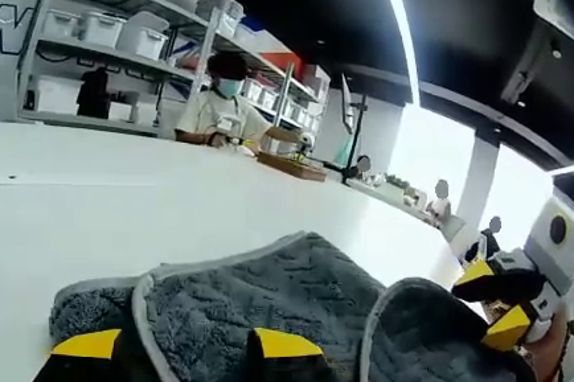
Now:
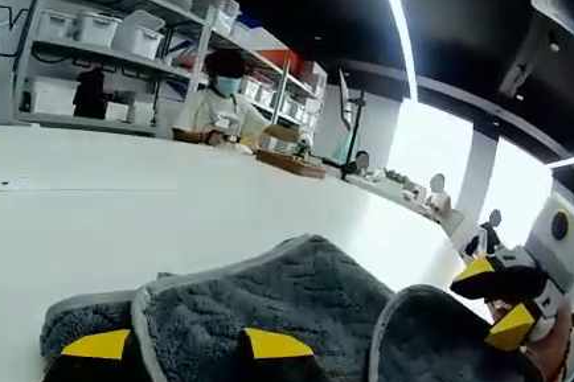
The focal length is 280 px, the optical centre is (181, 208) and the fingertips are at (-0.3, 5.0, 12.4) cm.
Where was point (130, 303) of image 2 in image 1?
[133, 289]
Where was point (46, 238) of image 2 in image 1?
[53, 229]
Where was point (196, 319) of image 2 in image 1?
[196, 305]
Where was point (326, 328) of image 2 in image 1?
[319, 318]
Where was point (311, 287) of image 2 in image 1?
[306, 280]
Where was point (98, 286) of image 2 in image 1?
[103, 272]
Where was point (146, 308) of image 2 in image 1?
[148, 294]
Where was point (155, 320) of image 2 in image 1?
[156, 305]
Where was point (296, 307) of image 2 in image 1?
[291, 298]
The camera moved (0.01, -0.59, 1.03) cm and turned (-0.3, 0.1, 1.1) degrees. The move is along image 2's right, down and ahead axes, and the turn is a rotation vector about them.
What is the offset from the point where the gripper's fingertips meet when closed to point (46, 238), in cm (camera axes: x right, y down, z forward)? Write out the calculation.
In image 1: (53, 229)
Lens distortion: too large to triangulate
Depth ≈ 21.0 cm
Right of the camera ≈ -11.1 cm
Down from the camera ≈ 2.4 cm
From the fingertips = (right, down, depth) - fingertips = (-11.1, 2.4, 21.0) - (-0.3, 5.0, 12.4) = (-10.8, -2.6, 8.6) cm
Would closing now pinch that exact spot? no
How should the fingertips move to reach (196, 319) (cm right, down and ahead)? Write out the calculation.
In image 1: (196, 305)
Lens distortion: too large to triangulate
Depth ≈ 13.7 cm
Right of the camera ≈ 0.8 cm
Down from the camera ≈ 5.7 cm
From the fingertips = (right, down, depth) - fingertips = (0.8, 5.7, 13.7) - (-0.3, 5.0, 12.4) = (1.1, 0.7, 1.3) cm
Would closing now pinch that exact spot? maybe
